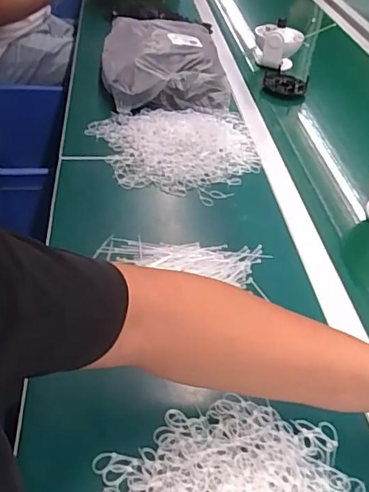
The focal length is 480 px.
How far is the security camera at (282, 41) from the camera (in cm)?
121.6
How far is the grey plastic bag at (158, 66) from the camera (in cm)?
107.4
